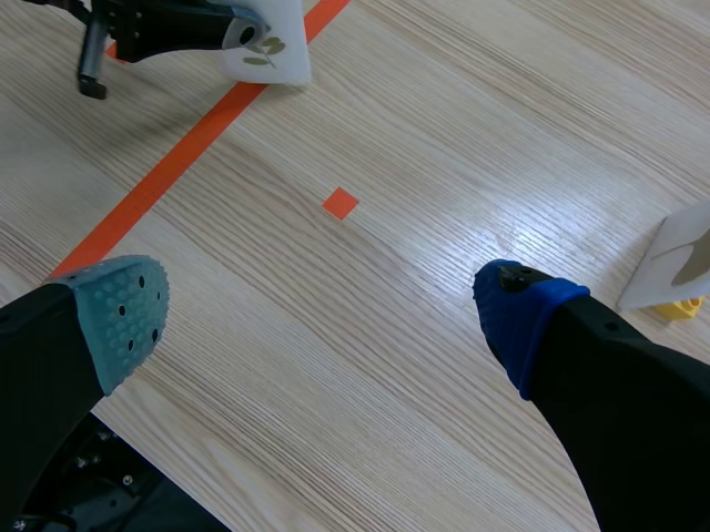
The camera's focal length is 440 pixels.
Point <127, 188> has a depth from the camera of 31.9 centimeters.
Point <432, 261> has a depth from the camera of 31.7 centimeters.
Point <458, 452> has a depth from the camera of 28.4 centimeters.
